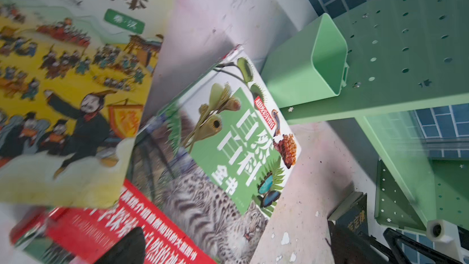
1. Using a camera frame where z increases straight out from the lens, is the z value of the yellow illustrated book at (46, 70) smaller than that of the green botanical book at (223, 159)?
Yes
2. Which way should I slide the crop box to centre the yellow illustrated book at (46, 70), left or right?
Left
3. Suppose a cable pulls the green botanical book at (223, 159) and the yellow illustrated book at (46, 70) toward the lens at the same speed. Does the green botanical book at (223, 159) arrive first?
No
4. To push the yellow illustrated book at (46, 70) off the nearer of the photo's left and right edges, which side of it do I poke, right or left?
Right
